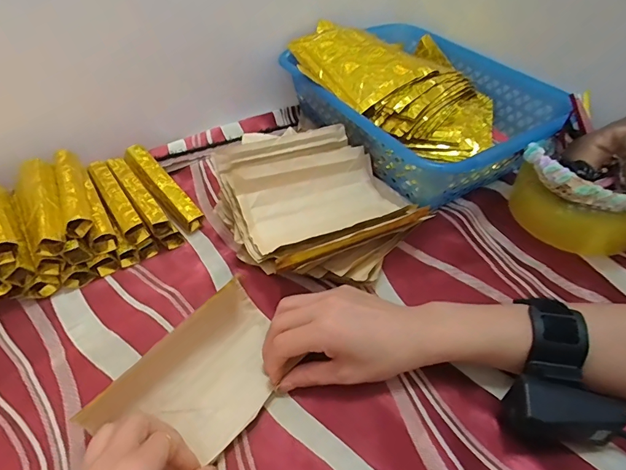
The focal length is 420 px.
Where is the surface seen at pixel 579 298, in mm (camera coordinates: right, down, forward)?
(241, 58, 378)

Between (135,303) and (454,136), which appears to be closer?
(135,303)

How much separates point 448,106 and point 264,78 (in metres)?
0.283

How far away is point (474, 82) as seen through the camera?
22.00 inches

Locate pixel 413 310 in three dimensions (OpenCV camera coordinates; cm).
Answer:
(7.8, 5.9, 32.1)

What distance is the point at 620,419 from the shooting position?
0.268 meters

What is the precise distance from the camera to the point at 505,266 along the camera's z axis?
0.406 metres

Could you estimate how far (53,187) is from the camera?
42.1 cm

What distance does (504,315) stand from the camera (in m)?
0.311

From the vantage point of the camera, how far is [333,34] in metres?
0.546

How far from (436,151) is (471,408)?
0.295 meters

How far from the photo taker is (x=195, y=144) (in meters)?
0.540

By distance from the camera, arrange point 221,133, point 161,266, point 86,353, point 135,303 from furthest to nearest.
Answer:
1. point 221,133
2. point 161,266
3. point 135,303
4. point 86,353

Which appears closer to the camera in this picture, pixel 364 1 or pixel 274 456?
pixel 274 456

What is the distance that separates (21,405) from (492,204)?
1.563ft

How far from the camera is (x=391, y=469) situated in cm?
28.7

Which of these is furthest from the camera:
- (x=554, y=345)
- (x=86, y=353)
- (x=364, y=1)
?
(x=364, y=1)

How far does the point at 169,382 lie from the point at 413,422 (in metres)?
0.188

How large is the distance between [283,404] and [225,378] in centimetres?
5.1

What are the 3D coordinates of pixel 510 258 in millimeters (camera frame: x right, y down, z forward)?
(196, 23, 412)

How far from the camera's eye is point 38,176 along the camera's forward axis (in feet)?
1.390

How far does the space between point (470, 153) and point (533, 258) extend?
147 millimetres

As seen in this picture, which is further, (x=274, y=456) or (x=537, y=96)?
(x=537, y=96)
